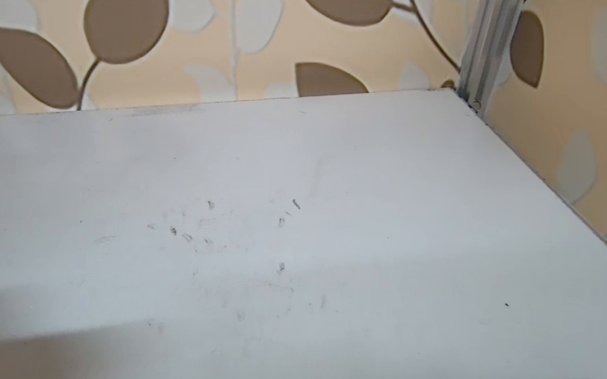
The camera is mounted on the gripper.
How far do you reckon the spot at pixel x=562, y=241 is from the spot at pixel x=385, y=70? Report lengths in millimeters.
294

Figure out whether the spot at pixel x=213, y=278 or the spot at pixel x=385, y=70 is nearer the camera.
spot at pixel x=213, y=278

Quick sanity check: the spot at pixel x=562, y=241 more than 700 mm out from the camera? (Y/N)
N

